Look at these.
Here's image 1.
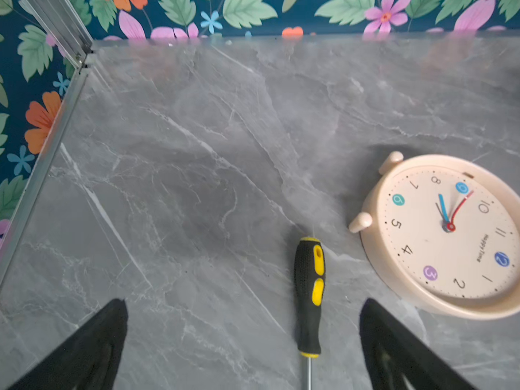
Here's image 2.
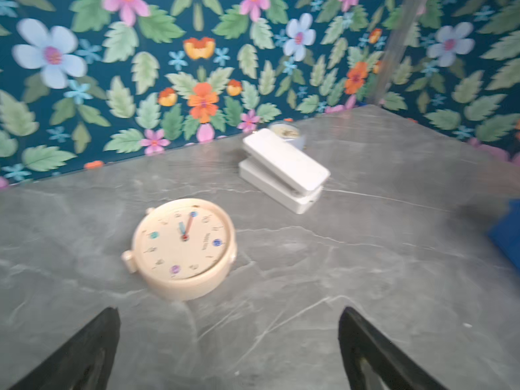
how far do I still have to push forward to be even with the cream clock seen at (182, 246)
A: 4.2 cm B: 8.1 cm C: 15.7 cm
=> C
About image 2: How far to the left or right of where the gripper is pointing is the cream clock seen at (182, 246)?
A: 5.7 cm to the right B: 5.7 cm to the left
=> B
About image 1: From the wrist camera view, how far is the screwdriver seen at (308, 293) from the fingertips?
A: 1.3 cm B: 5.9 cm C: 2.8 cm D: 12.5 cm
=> D
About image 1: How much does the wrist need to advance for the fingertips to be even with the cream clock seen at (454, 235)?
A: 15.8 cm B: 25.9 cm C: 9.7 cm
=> C
